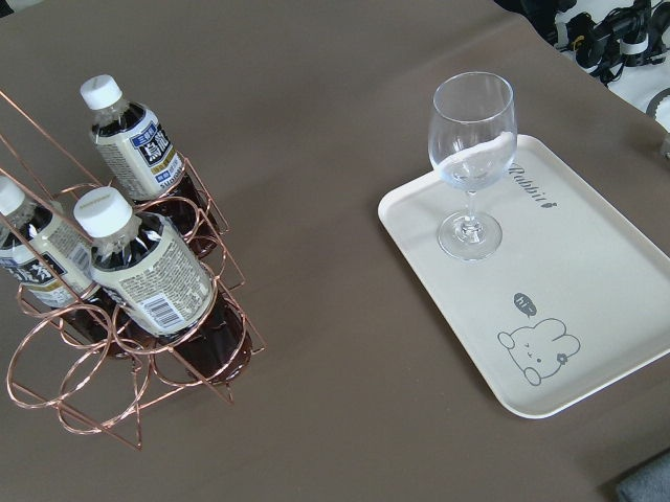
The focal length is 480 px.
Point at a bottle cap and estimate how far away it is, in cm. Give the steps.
Location: (103, 211)
Opposite edges: (83, 227), (121, 195)
Size in the image = √((121 - 83)² + (227 - 195)²) = 50 px
Real size ≈ 3.2 cm
Depth = focal length · real size / size in the image = 480 · 3.2 / 50 = 30.7 cm
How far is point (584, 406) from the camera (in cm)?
42.8
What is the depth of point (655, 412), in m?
0.413
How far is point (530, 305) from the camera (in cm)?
49.1
